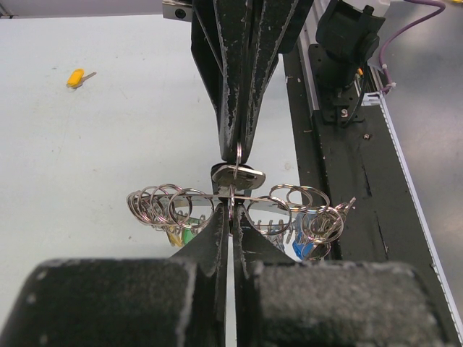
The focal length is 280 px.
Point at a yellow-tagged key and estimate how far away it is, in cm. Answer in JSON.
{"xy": [74, 76], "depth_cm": 55.2}
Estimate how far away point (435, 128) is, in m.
0.468
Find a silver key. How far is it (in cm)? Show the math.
Pixel: (239, 177)
Endpoints: (211, 175), (264, 180)
Apparent size = √((264 - 211)² + (180 - 175)²) = 53 px
Actual size ≈ 2.9 cm
Depth = focal length × actual size / apparent size = 280 × 2.9 / 53 = 15.3 cm
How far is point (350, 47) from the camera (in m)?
0.413
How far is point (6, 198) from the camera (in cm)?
43.5
